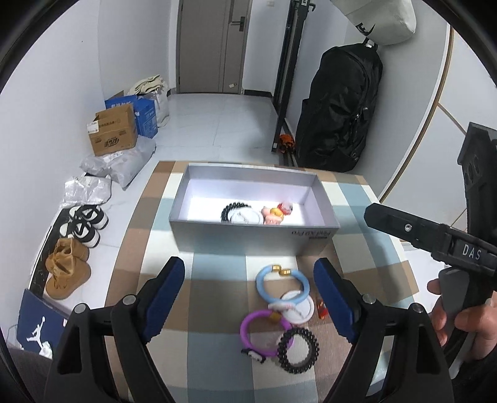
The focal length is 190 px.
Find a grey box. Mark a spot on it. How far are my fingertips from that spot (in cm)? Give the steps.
Where the fingertips would meet: at (247, 261), depth: about 13.1 cm
Grey box: at (207, 188), depth: about 26.6 cm
Ahead = object depth - fingertip depth = 26.6 - 13.1 = 13.5 cm
Right of the fingertips: about -5.6 cm
Down from the fingertips: about -6.8 cm
Total distance = sqrt(ahead^2 + right^2 + down^2) = sqrt(13.5^2 + (-5.6)^2 + (-6.8)^2) = 16.1 cm
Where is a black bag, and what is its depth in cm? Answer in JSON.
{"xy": [339, 108], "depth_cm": 40.5}
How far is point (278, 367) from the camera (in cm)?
14.0
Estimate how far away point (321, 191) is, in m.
0.239
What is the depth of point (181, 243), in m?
0.203
